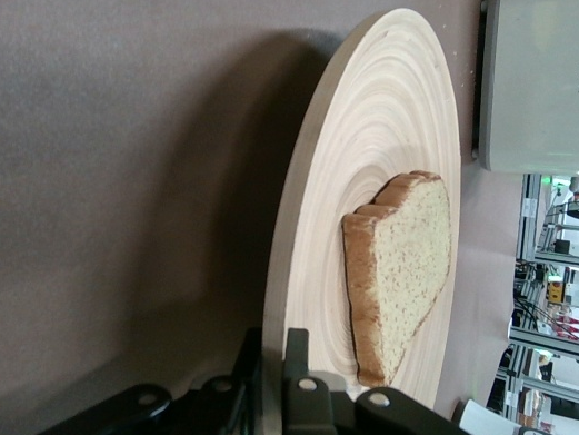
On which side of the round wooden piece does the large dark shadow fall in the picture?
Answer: The large dark shadow falls to its left.
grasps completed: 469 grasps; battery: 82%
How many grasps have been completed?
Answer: 469 grasps have been completed.
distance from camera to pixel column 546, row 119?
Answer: About 51.8 cm.
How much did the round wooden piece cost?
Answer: The photo doesn't show its price, so I can't tell.
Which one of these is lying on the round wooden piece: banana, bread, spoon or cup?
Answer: Bread
